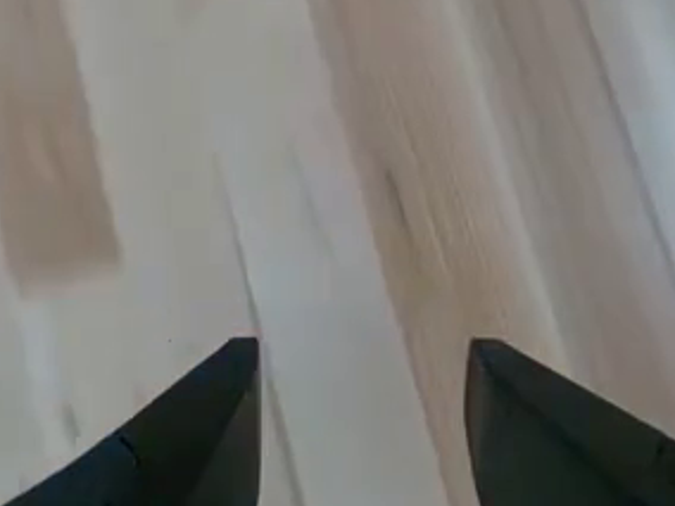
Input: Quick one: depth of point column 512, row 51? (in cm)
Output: 23.0
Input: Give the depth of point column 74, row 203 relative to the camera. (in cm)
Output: 26.9
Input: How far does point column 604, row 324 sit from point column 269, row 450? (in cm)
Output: 10.7
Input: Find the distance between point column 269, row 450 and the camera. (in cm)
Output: 24.1
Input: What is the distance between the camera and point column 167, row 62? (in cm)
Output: 26.3
